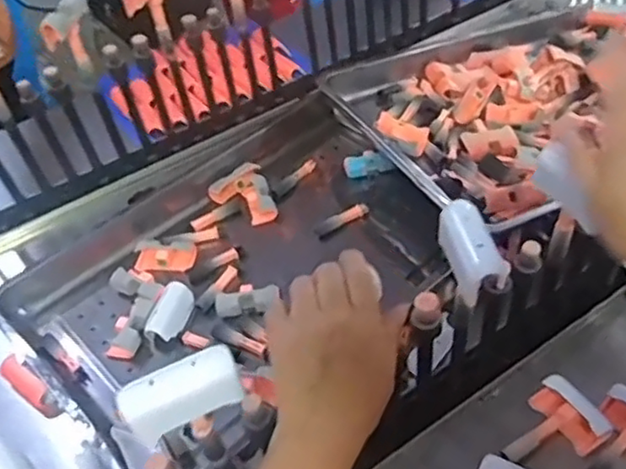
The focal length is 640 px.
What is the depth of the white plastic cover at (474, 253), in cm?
47.6
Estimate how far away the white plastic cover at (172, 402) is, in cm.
41.6
